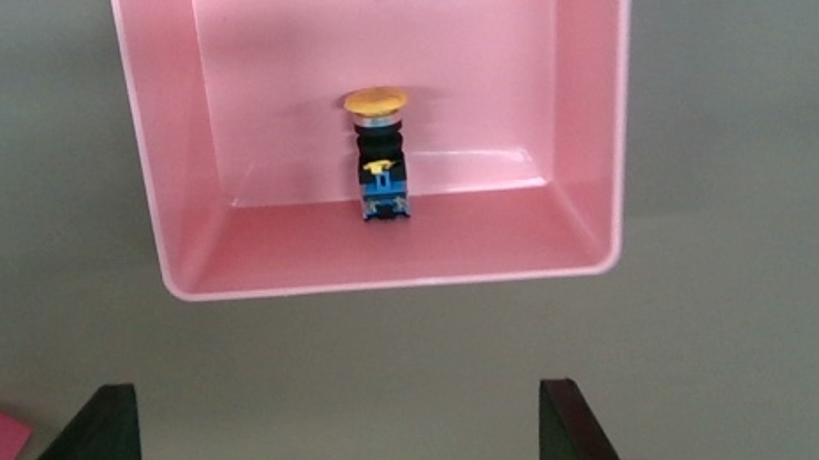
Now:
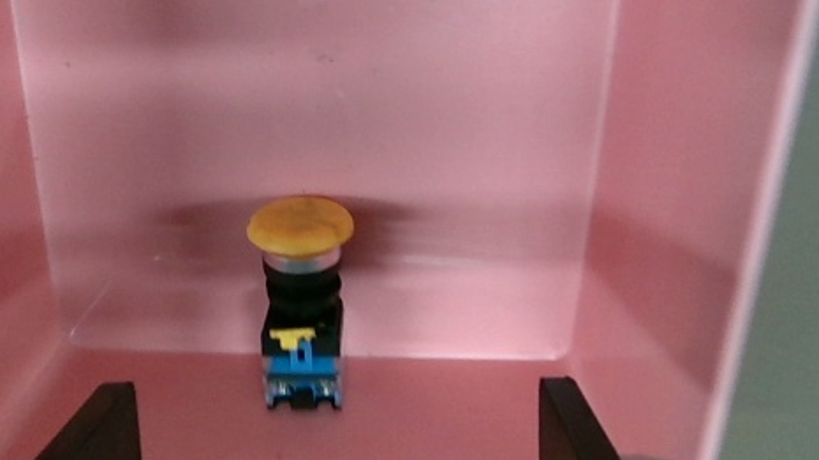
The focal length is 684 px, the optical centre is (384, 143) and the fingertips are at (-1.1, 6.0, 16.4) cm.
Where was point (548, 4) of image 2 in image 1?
out of view
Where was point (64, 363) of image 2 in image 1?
[230, 215]
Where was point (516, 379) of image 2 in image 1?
[518, 197]
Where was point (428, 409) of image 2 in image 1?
[464, 215]
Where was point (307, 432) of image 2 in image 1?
[390, 230]
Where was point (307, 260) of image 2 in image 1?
[383, 118]
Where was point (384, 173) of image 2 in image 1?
[423, 69]
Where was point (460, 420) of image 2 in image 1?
[484, 218]
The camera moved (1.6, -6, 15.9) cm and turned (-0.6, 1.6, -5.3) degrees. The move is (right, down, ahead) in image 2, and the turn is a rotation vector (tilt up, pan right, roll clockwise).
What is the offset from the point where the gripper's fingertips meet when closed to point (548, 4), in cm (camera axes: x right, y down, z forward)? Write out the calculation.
Match in image 1: out of view, so can't triangulate
Estimated depth ~ 24.1 cm
Right of the camera = (x - centre x) * depth / focal length = (548 - 384) * 24.1 / 684 = 5.8 cm
Down from the camera = (y - centre y) * depth / focal length = (4 - 143) * 24.1 / 684 = -4.9 cm
From the fingertips = (right, down, depth) - fingertips = (5.8, -4.9, 24.1) - (-1.1, 6.0, 16.4) = (6.9, -10.9, 7.7) cm
Would the fingertips close on that exact spot? no
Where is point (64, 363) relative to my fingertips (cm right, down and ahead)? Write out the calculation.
Match in image 1: (230, 215)
Lens distortion: small
Corrected for the turn = (230, 215) rotated by (0.6, -1.6, 5.3) degrees = (204, 193)
Disparity in y = 193 - 363 = -170 px
Pixels from centre = 193 - 143 = 50 px
Depth = (focal length * move down - pixels from centre * move ahead) / disparity = (684 * (-6) - 50 * 15.9) / (-170) = (-4104 - 795) / (-170) = -4899 / (-170) = 28.8 cm
Right of the camera ~ -13.6 cm
Down from the camera ~ 9.4 cm
From the fingertips = (right, down, depth) - fingertips = (-13.6, 9.4, 28.8) - (-1.1, 6.0, 16.4) = (-12.5, 3.4, 12.4) cm
Would the fingertips close on that exact spot? no
